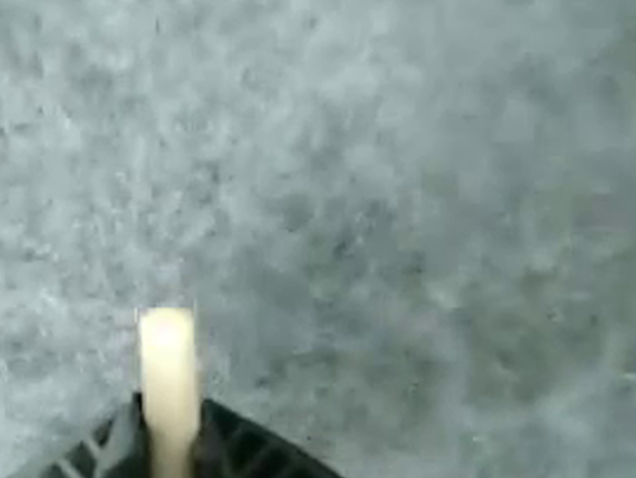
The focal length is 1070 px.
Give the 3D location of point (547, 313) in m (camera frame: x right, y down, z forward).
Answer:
(0.029, 0.010, 0.140)

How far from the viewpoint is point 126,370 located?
5.47 inches

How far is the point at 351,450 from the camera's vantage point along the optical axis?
144 mm

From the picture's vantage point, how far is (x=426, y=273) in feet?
0.449

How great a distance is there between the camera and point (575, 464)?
147mm

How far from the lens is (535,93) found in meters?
0.130

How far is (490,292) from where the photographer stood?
138 mm

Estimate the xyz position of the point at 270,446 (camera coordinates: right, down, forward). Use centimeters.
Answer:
(-0.5, 2.3, 11.6)

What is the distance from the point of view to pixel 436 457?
0.145m

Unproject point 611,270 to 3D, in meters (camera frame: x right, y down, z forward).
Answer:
(0.037, 0.004, 0.138)

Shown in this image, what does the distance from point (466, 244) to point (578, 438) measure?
32 millimetres

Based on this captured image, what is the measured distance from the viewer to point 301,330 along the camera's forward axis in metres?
0.138

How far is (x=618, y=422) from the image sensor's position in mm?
145
